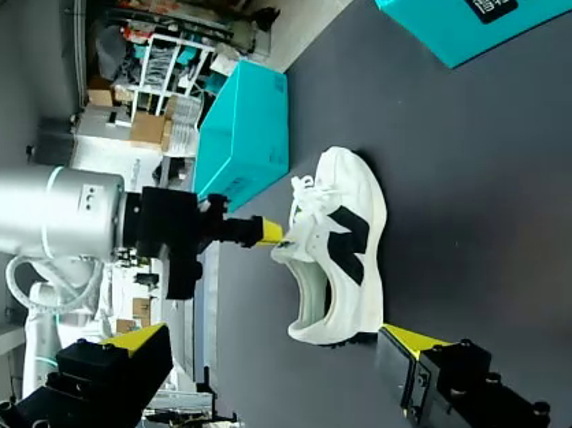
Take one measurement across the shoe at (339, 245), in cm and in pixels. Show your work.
Actual size ≈ 13.3 cm
Endpoints: (278, 244), (377, 247)
Size in the image = √((377 - 278)² + (247 - 244)²) = 99 px
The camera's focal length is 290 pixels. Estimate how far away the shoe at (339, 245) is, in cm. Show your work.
Depth = focal length × actual size / size in the image = 290 × 13.3 / 99 = 39.0 cm
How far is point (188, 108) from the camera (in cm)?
286.9
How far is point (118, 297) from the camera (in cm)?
393.2
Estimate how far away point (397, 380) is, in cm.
8.4
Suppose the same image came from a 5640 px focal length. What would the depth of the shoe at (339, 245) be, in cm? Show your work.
Depth = focal length × actual size / size in the image = 5640 × 13.3 / 99 = 757.7 cm
